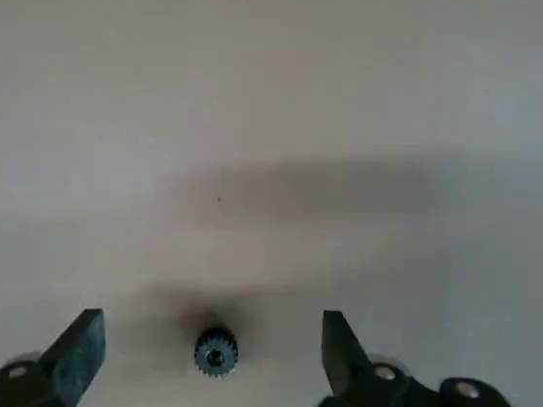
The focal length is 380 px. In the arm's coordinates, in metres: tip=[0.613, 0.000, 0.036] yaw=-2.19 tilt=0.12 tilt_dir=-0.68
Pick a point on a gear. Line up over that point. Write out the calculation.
Gear: pixel (214, 352)
Where the gripper would land: (220, 292)
Offset right in the image ≈ -0.003 m
Offset up in the image ≈ -0.028 m
Image right, in the arm's axes = (cos(yaw), sin(yaw)) = (cos(-2.19), sin(-2.19)) = (-0.580, -0.814)
Image up, in the arm's axes = (-sin(yaw), cos(yaw)) = (0.814, -0.580)
Move = offset right × image right + offset up × image up = -0.003 × (-0.580, -0.814) + (-0.028) × (0.814, -0.580) = (-0.021, 0.019) m
Goal = tip + move = (0.613, 0.000) + (-0.021, 0.019) = (0.592, 0.019) m
Distance to move = √((-0.021)² + 0.019²) = 0.028 m
Lined up before moving (within 0.02 m)? 0.028 ≥ 0.02, so no
